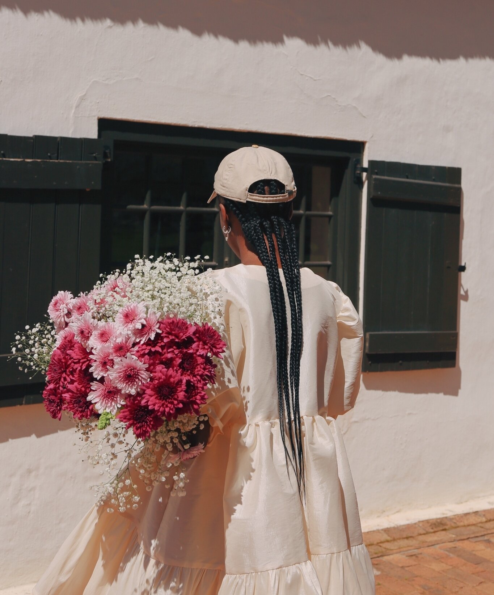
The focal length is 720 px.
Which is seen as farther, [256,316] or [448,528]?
[448,528]

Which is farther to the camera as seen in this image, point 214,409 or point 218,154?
point 218,154

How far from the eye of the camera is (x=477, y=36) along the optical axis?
502 cm

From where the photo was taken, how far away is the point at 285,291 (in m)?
2.21

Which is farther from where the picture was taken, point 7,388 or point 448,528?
point 448,528

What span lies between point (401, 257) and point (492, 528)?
190 centimetres

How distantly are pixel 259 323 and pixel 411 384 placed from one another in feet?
9.96

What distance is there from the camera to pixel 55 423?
3854mm

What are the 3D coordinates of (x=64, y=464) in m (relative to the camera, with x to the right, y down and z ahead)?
(-0.98, 0.90, 3.89)

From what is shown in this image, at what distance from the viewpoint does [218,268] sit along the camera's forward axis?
4.47 m

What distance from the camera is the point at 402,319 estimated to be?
474 cm

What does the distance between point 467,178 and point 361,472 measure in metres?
2.15

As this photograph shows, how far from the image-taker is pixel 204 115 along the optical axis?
413 cm

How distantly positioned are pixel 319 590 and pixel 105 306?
1008mm

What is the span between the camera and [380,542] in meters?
4.52

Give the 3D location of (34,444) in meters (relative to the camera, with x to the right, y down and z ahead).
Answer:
(-1.12, 0.77, 3.79)

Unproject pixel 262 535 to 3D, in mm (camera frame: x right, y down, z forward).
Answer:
(45, 669, 2033)

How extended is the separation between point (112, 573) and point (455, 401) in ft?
11.0

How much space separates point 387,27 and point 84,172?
7.49 ft

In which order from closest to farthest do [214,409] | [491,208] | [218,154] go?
1. [214,409]
2. [218,154]
3. [491,208]

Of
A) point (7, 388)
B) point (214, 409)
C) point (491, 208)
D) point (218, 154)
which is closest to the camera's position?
point (214, 409)

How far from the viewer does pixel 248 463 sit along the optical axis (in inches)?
83.4

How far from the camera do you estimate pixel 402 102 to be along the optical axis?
478 centimetres
